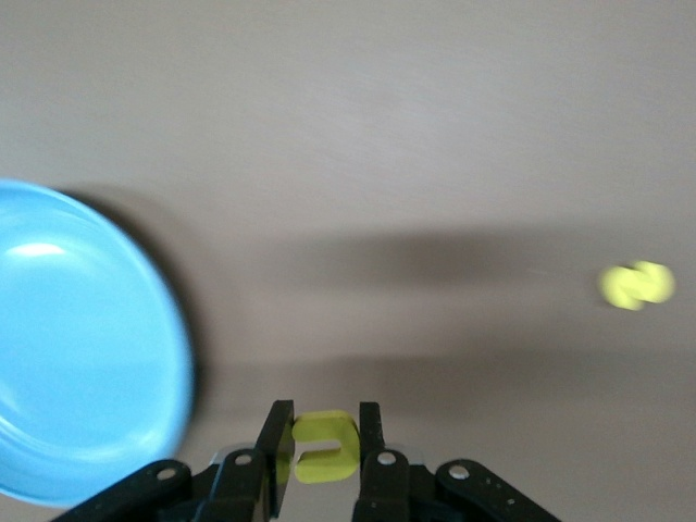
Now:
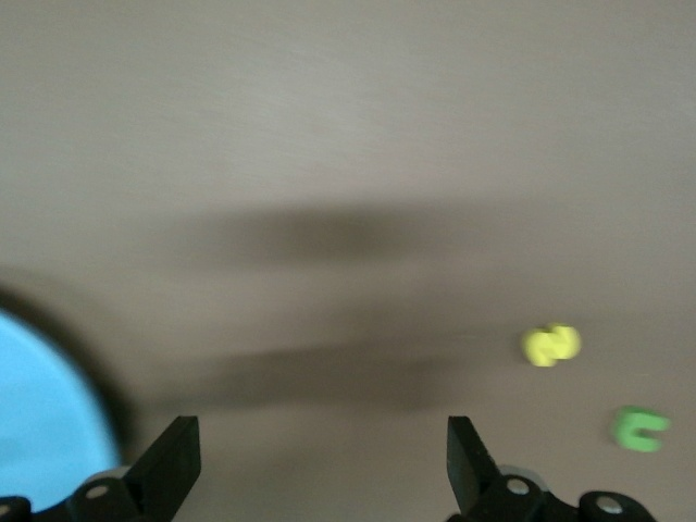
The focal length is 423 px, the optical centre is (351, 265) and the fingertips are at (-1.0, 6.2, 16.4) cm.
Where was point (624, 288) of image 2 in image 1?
out of view
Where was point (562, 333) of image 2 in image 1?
[649, 271]
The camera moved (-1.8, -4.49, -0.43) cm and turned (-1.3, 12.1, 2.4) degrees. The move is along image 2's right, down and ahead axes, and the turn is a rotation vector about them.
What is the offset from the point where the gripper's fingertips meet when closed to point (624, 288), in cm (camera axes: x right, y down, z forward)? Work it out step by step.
In image 1: out of view, so can't triangulate
Depth by eye ≈ 23.2 cm
Right of the camera ≈ 15.2 cm
Down from the camera ≈ 1.3 cm
Offset = (right, down, depth) - fingertips = (15.2, 1.3, 23.2) - (-1.0, 6.2, 16.4) = (16.2, -4.9, 6.8) cm
Between the fingers? no
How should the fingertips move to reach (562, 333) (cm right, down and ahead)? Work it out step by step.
In image 1: (649, 271)
Lens distortion: small
Without the rotation = (649, 271) rotated by (1.3, -12.1, -2.4) degrees = (531, 252)
Disparity in y = 252 - 333 = -81 px
Pixels from centre = 252 - 265 = -13 px
Depth = (focal length * move down - pixels from centre * move ahead) / disparity = (423 * (-4.49) - (-13) * (-0.43)) / (-81) = (-1899.27 - 5.59) / (-81) = -1904.86 / (-81) = 23.5 cm
Right of the camera = (x - centre x) * depth / focal length = (562 - 351) * 23.5 / 423 = 11.7 cm
Down from the camera = (y - centre y) * depth / focal length = (333 - 265) * 23.5 / 423 = 3.8 cm
Offset = (right, down, depth) - fingertips = (11.7, 3.8, 23.5) - (-1.0, 6.2, 16.4) = (12.7, -2.4, 7.1) cm
Between the fingers? no
